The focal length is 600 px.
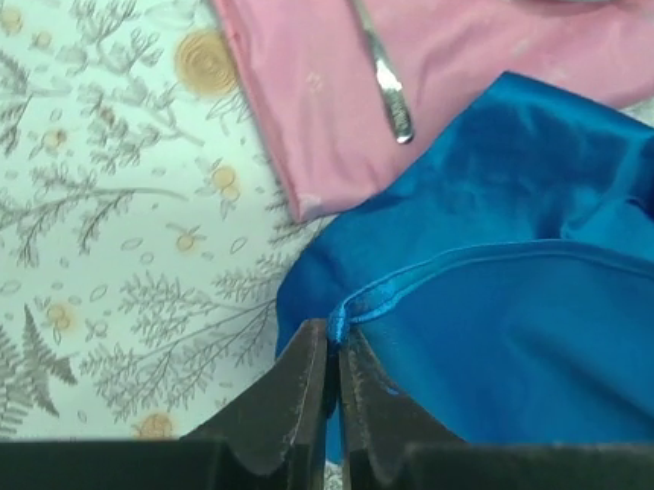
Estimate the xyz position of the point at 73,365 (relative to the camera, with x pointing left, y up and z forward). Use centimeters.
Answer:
(13.7, -6.6, 32.2)

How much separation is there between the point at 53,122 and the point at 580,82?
0.311 m

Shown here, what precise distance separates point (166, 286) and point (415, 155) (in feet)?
0.537

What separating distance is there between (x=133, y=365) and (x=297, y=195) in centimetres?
13.0

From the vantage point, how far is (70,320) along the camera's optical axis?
32.3 centimetres

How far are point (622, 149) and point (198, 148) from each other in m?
0.251

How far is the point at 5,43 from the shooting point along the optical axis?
32.5cm

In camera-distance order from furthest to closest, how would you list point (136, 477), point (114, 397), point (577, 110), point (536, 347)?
point (577, 110), point (114, 397), point (536, 347), point (136, 477)

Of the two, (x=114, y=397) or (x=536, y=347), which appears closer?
(x=536, y=347)

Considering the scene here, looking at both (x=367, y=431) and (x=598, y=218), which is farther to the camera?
(x=598, y=218)

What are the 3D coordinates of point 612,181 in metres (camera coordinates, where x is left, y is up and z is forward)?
(-0.174, 0.038, 0.361)

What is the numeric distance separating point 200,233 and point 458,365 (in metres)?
0.161

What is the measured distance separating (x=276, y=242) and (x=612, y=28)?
252 mm

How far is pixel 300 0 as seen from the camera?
0.345 meters

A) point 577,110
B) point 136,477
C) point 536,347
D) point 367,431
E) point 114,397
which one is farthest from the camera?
point 577,110

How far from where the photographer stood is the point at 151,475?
3.2 centimetres

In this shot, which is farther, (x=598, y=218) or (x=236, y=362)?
(x=598, y=218)

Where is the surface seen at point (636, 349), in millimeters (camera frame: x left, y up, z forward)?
(-144, -48, 271)

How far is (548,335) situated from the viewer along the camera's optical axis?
0.267 meters

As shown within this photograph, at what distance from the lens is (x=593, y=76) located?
0.373m

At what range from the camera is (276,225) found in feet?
1.132

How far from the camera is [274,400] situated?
0.093 m

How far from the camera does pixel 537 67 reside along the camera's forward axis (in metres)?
0.369
